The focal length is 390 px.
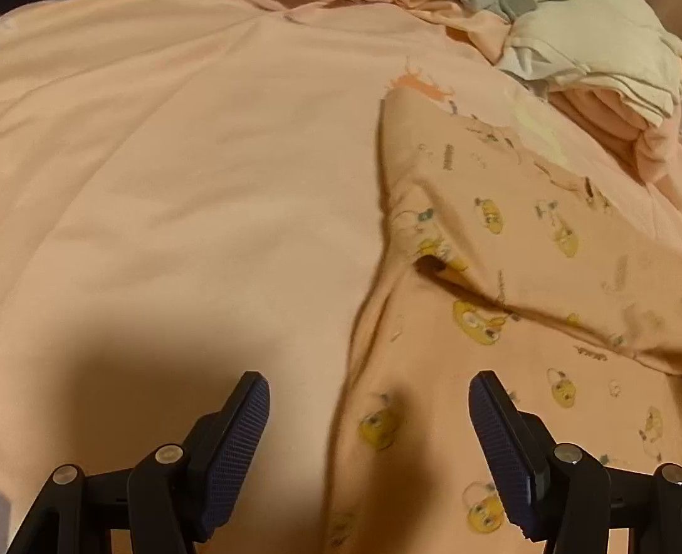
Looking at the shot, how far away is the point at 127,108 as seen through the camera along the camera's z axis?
0.572ft

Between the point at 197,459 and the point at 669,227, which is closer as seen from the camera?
the point at 197,459

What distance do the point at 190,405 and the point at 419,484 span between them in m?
0.092

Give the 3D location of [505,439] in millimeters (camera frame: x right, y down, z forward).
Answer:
(39, 39, 80)

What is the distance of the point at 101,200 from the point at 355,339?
0.129 metres

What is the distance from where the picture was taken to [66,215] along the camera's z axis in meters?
0.138

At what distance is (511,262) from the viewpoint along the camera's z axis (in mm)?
211

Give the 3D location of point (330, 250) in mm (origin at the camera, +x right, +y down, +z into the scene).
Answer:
(-5, -12, 179)

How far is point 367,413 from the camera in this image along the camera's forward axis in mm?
143

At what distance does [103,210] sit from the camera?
14.6 cm

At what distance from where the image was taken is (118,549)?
89 mm

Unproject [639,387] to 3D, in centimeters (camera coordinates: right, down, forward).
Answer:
(21.5, 8.1, 21.0)

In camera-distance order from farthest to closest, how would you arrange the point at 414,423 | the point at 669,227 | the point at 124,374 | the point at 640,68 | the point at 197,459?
the point at 669,227, the point at 640,68, the point at 414,423, the point at 124,374, the point at 197,459

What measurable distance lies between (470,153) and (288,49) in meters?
0.152

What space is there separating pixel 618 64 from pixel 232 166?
0.448 m

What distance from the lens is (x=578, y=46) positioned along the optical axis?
1.112 ft

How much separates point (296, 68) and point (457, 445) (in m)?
0.248

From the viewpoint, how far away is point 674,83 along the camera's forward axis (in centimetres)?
32.0

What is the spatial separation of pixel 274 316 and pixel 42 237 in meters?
0.110

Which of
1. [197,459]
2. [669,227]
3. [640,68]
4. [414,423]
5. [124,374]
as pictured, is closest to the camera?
[197,459]

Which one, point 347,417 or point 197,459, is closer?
point 197,459

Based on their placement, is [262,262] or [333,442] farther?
[262,262]

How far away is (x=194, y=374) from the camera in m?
0.131
